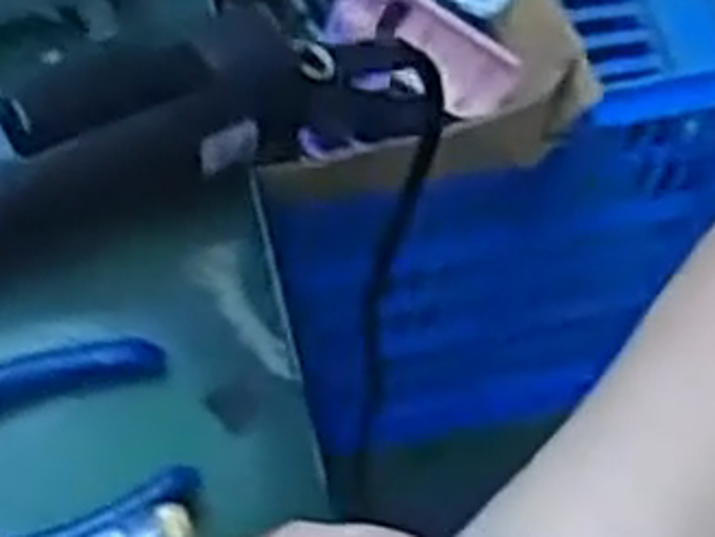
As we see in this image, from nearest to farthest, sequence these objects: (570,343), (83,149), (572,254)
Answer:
(83,149) → (572,254) → (570,343)

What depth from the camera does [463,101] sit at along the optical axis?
80.0 centimetres

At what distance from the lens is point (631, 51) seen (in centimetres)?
89.3

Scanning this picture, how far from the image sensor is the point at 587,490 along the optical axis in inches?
14.77

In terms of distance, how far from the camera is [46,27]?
1.421ft

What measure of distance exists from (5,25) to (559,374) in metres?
0.820

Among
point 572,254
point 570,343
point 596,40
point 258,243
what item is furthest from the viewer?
point 570,343

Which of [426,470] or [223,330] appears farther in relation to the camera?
[426,470]

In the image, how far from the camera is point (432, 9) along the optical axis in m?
0.792

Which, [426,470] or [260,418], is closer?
[260,418]

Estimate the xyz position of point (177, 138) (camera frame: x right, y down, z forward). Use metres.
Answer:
(-0.046, -0.033, 0.389)

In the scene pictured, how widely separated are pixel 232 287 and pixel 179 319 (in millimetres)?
17

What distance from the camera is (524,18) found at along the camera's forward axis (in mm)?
846

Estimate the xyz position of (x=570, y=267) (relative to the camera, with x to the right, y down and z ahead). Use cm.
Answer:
(13.8, 0.0, 101.6)

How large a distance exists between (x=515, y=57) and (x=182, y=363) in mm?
443

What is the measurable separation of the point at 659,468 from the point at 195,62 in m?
0.154

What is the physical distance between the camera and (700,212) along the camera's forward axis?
1.010m

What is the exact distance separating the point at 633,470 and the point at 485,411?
2.746 ft

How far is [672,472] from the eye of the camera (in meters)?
0.374

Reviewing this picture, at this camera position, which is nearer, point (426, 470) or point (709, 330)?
point (709, 330)

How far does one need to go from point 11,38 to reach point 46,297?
3.18 inches

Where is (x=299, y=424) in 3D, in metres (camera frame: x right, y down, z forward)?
(-0.015, 0.040, 0.389)

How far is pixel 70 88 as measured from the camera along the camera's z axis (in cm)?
37.9
